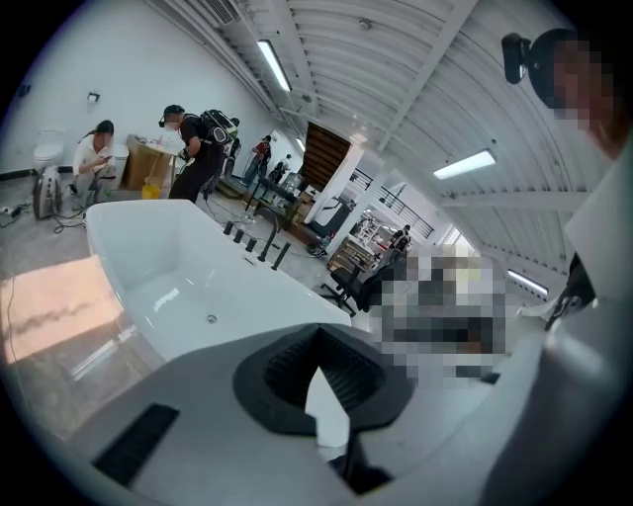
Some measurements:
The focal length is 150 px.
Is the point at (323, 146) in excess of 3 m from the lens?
Yes
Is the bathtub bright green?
No, the bathtub is white.
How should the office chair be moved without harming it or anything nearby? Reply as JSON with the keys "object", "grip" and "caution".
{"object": "black office chair", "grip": "hold the backrest and push gently", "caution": "go slowly and steer clear of people and cables on the floor"}
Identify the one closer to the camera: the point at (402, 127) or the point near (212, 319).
The point near (212, 319)
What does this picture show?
A fisheye view of a bright, white-walled workshop with a metal ceiling, where a white bathtub with dark fittings stands in front of several people, a toilet, cardboard boxes and an office chair.
